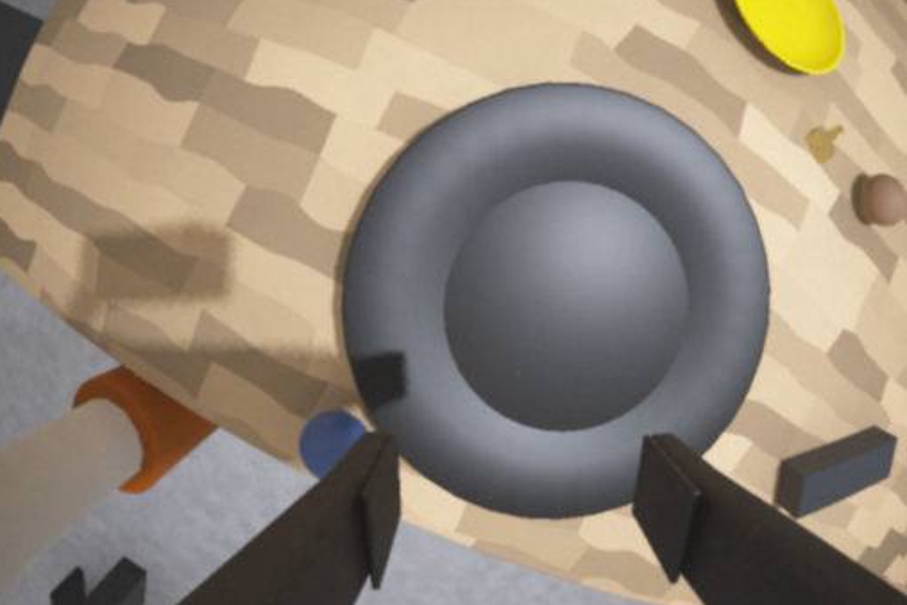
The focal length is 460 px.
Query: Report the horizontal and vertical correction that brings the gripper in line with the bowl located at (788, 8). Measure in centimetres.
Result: right 22 centimetres, then up 24 centimetres
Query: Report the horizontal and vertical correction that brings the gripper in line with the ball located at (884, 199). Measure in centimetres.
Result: right 27 centimetres, then up 10 centimetres
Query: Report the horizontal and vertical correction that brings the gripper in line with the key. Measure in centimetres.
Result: right 24 centimetres, then up 14 centimetres
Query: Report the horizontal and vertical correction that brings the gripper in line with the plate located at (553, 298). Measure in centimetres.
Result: right 3 centimetres, then up 2 centimetres
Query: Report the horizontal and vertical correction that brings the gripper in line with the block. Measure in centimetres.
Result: right 26 centimetres, then down 10 centimetres
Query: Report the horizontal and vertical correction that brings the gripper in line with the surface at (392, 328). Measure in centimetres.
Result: left 6 centimetres, then up 1 centimetre
